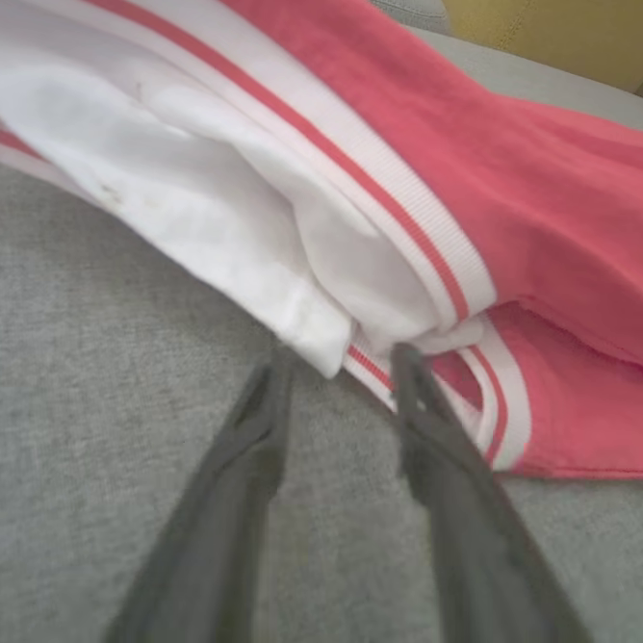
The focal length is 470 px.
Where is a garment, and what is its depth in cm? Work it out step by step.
Location: (400, 206)
Endpoints: (355, 375), (488, 92)
Apparent span = sqrt((488 - 355)^2 + (375 - 92)^2) = 313 px
Real span: about 7.8 cm
Depth = focal length * real span / apparent span = 470 * 7.8 / 313 = 11.7 cm
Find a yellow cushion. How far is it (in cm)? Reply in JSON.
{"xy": [589, 11], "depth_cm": 56.0}
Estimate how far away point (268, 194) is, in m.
0.11
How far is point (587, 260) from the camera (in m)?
0.12
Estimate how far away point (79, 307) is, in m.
0.11
